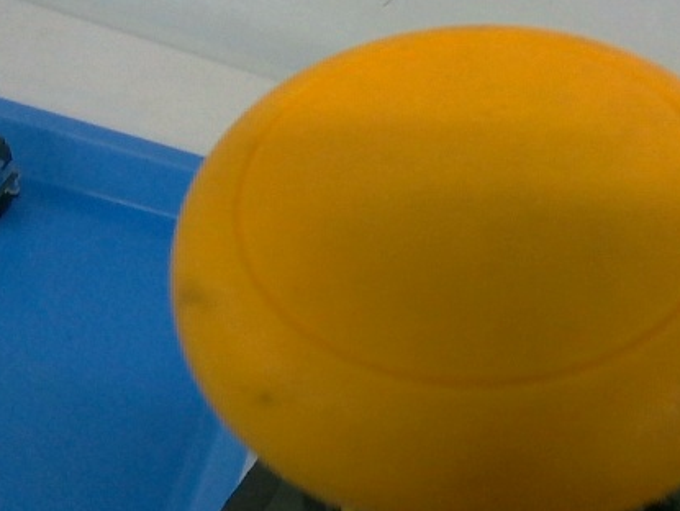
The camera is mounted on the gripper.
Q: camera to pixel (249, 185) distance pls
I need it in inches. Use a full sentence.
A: From the viewpoint of this photo, pixel (249, 185) is 2.6 inches away.
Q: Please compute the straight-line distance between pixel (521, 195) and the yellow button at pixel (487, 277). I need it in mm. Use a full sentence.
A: The actual distance between pixel (521, 195) and the yellow button at pixel (487, 277) is close to 9 millimeters.
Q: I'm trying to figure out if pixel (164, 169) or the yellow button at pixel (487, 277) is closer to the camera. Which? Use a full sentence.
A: Of pixel (164, 169) and the yellow button at pixel (487, 277), the shallower in depth is the yellow button at pixel (487, 277).
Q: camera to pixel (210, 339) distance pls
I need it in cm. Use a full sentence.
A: The camera sees pixel (210, 339) at a depth of 6.0 centimeters.
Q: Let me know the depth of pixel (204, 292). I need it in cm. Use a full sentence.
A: Pixel (204, 292) is at a depth of 6.1 centimeters.
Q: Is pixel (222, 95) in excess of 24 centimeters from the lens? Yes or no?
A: Yes
